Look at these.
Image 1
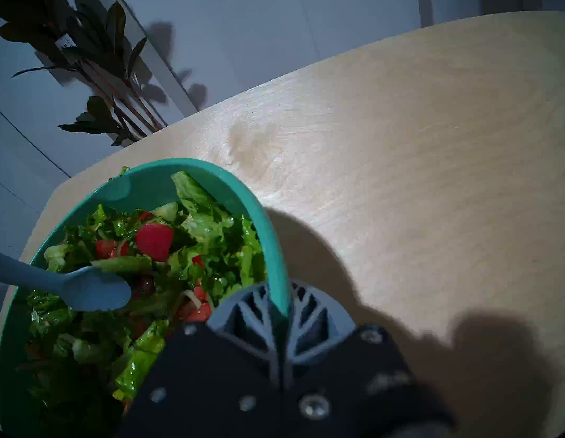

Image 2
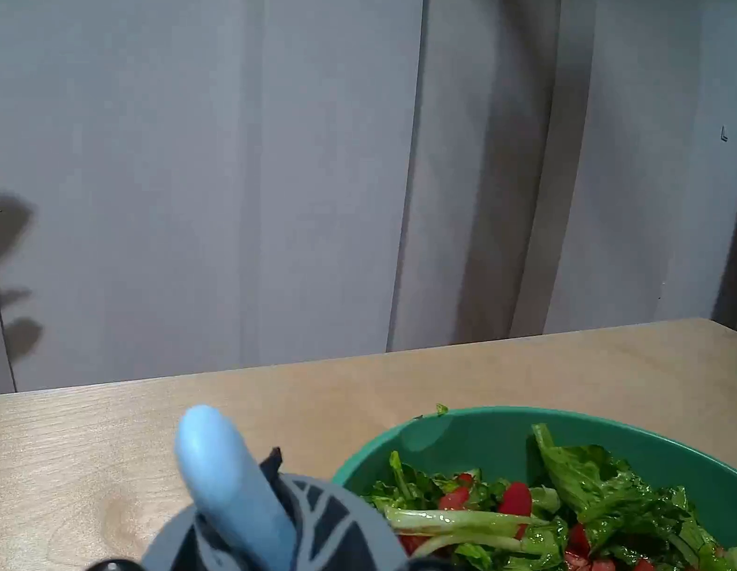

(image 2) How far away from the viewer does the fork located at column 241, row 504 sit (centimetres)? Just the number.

8.5

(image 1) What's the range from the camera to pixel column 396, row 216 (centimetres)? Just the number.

17.4

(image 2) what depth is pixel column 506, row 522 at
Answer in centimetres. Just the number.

19.3

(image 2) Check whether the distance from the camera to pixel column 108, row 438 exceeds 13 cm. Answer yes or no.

yes

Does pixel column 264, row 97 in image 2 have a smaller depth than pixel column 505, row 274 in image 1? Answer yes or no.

no

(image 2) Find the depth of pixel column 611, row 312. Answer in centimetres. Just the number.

231.9

